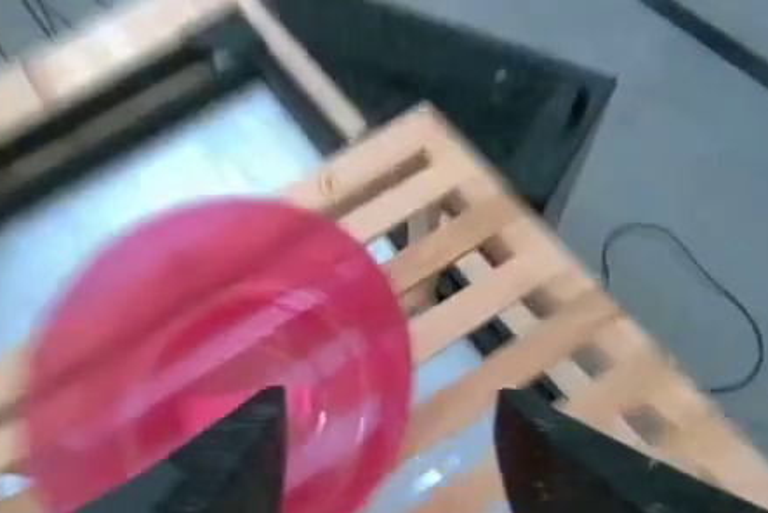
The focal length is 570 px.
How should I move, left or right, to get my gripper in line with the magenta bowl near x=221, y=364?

Left

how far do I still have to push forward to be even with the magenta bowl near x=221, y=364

94 mm

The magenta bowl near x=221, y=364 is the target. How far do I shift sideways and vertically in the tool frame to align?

Left 56 mm, down 34 mm

